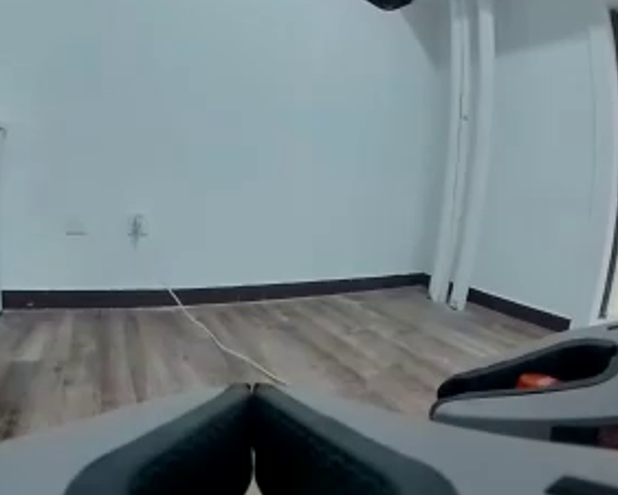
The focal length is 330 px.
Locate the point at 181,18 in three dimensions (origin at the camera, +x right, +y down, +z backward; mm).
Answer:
(-536, -1018, -1189)

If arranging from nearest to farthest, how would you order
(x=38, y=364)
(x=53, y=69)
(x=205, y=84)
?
(x=38, y=364) → (x=53, y=69) → (x=205, y=84)

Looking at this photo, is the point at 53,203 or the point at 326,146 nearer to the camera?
the point at 53,203

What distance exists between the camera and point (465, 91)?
182.0cm

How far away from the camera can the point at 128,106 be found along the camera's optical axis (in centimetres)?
116.4

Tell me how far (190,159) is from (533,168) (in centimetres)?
184.7

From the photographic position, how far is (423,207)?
229.8 centimetres

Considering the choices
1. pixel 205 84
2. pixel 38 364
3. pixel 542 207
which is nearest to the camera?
pixel 38 364

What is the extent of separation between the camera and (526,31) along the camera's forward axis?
1.623m

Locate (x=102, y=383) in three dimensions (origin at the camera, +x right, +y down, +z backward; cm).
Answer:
(-56.6, 40.4, -79.6)

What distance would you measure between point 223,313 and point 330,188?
0.886m

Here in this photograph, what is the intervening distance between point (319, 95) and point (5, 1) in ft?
5.100

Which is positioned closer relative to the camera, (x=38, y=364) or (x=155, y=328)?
(x=38, y=364)

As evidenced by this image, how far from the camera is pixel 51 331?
38.71 inches

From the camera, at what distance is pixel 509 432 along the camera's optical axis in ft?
0.398

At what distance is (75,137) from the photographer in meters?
1.074

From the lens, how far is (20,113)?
0.927 metres

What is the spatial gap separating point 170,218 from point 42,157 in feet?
1.986

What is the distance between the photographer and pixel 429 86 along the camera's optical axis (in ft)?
6.996

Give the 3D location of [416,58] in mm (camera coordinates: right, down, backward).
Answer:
(763, -1243, -2016)

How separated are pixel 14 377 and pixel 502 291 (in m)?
2.324

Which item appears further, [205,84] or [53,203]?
[205,84]

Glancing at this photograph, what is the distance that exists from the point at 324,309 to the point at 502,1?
2203mm
